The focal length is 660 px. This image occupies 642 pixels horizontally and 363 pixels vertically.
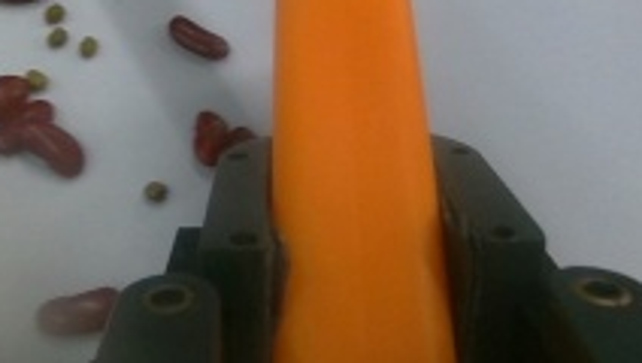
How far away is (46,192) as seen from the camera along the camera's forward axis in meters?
0.140

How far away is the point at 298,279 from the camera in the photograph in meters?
0.082

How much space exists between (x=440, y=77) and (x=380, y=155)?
0.110m

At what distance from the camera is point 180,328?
65 mm

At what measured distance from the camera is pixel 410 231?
8.3 cm

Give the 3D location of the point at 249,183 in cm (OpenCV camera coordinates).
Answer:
(-1.0, 0.0, 9.2)

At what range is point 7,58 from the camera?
152mm

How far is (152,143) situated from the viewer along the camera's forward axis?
0.503 feet

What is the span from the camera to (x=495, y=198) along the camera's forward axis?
87 millimetres

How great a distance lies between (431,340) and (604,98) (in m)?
0.152

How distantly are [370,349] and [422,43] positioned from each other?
0.133 meters

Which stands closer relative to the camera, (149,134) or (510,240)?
(510,240)

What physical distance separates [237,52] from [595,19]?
123mm

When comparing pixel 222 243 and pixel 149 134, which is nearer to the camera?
pixel 222 243

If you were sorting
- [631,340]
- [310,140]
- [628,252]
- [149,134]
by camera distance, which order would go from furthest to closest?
[628,252] > [149,134] > [310,140] > [631,340]

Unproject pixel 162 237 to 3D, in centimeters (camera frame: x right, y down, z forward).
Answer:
(-3.5, 1.2, 14.4)

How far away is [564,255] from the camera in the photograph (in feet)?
0.566

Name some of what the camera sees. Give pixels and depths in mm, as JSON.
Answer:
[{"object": "brush", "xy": [355, 95], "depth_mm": 87}]
